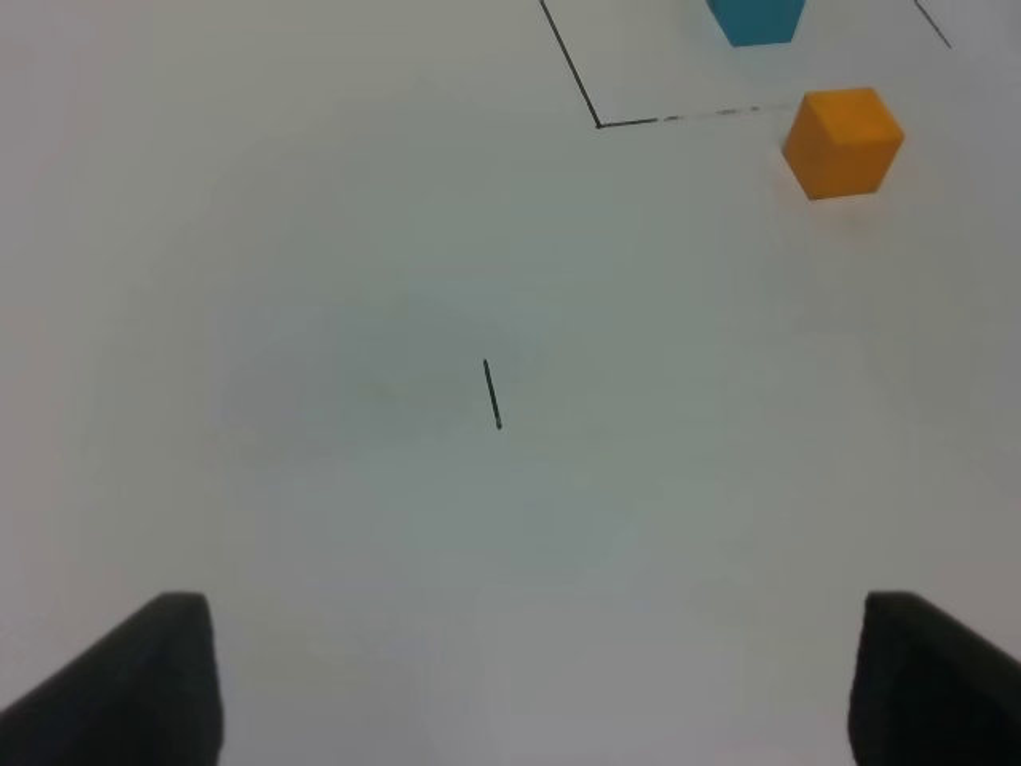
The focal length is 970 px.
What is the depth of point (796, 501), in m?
0.41
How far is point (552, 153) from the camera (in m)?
0.53
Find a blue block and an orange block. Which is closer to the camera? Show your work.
Blue block: pixel (750, 23), depth ≈ 58.1 cm
Orange block: pixel (846, 139), depth ≈ 49.6 cm
Comparison: 49.6 < 58.1
Answer: orange block
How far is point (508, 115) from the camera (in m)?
0.55
